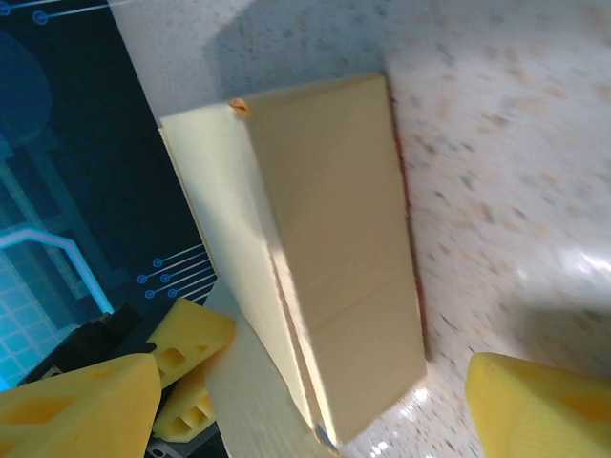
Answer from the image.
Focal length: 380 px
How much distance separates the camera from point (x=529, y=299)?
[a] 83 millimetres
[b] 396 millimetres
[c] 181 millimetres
a

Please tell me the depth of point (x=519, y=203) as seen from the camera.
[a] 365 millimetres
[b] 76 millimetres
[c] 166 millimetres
b

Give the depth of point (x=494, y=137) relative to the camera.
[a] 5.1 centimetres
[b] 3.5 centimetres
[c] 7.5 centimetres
c

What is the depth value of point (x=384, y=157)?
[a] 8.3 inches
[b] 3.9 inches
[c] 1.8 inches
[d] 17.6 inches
b

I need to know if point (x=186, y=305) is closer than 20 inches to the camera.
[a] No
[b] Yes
b

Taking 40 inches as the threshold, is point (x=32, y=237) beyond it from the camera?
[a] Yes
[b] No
b

